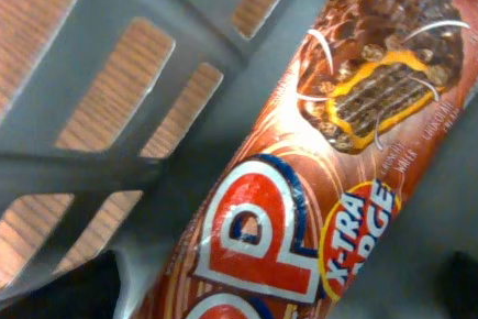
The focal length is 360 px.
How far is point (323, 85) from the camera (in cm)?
8.6
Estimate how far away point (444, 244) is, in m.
0.10
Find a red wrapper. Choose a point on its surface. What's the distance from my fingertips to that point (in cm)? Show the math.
Where the fingertips would meet: at (275, 270), depth ≈ 9.5 cm
Red wrapper: at (426, 15), depth ≈ 8.5 cm
Forward = object depth - fingertip depth = 8.5 - 9.5 = -1.0 cm
Right of the fingertips ≈ 3.6 cm
Down from the fingertips ≈ -6.4 cm
Distance = √(forward² + right² + down²) = √((-1.0)² + 3.6² + (-6.4)²) = 7.4 cm
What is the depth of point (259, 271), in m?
0.09
